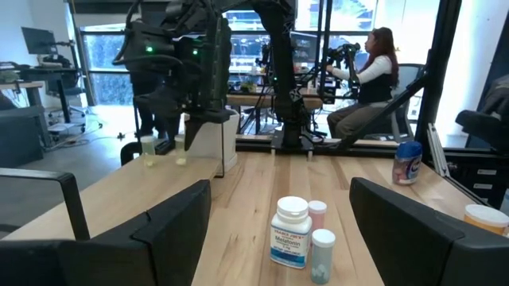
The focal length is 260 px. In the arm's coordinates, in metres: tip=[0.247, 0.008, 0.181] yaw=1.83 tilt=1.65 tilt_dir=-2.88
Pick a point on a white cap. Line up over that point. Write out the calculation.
White cap: pixel (324, 237)
Spot straight below the gripper: below the picture
Gap right in the picture ≈ 0.069 m
Gap up in the picture ≈ 0.156 m
Picture right, in the arm's axes = (cos(yaw), sin(yaw)) = (cos(1.83), sin(1.83)) = (-0.256, 0.967)
Picture up, in the arm's axes = (-sin(yaw), cos(yaw)) = (-0.967, -0.256)
Move = gap right × picture right + gap up × picture up = 0.069 × (-0.256, 0.967) + 0.156 × (-0.967, -0.256) = (-0.169, 0.027) m
Target = tip + move = (0.247, 0.008) + (-0.169, 0.027) = (0.078, 0.035) m
Length of the move = √((-0.169)² + 0.027²) = 0.171 m
Lined up already (within 0.02 m)? 0.171 ≥ 0.02, so no
